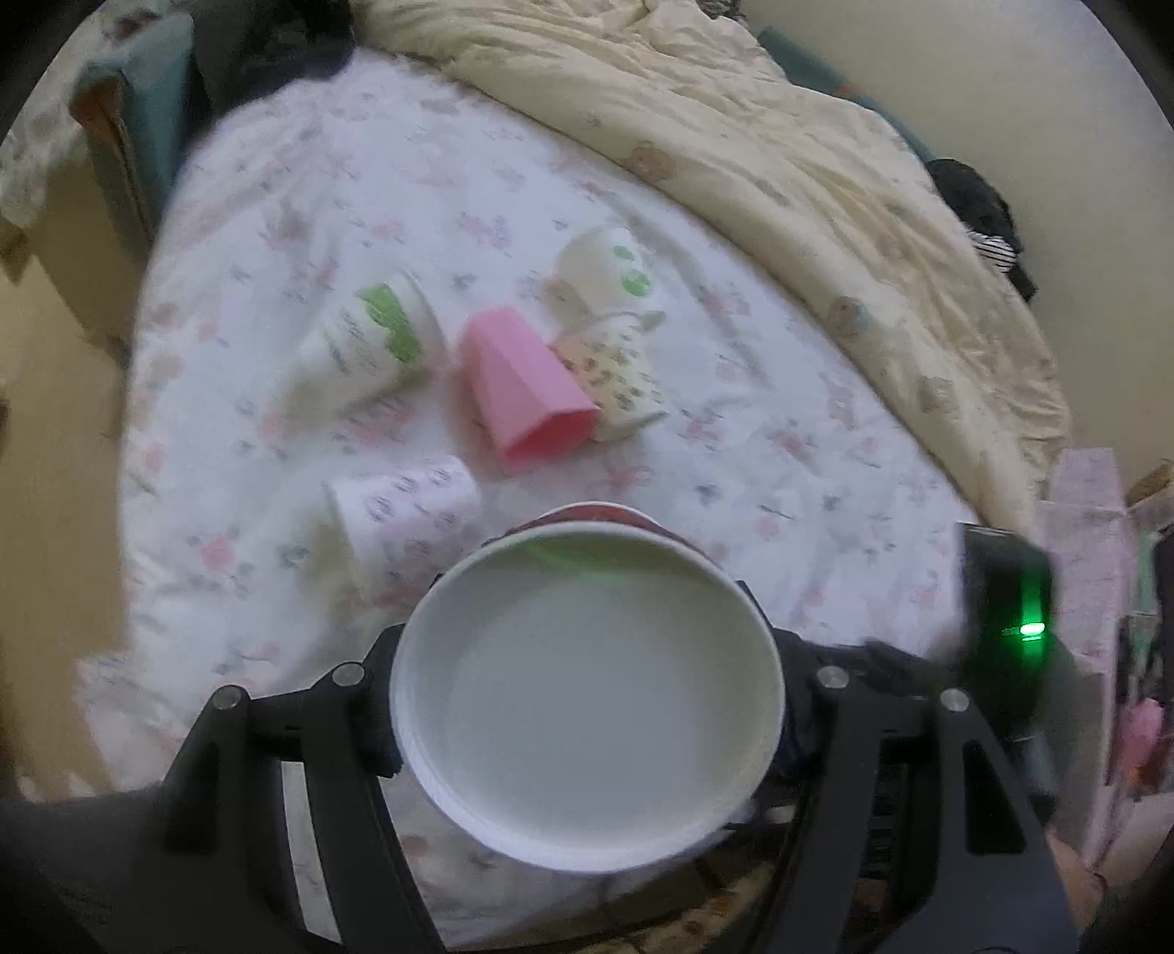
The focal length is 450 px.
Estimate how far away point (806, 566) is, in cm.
32.9
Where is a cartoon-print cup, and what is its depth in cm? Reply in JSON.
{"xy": [409, 521], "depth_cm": 19.8}
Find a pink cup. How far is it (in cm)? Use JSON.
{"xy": [540, 415], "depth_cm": 24.1}
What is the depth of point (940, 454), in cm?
42.1
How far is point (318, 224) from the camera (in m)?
0.30
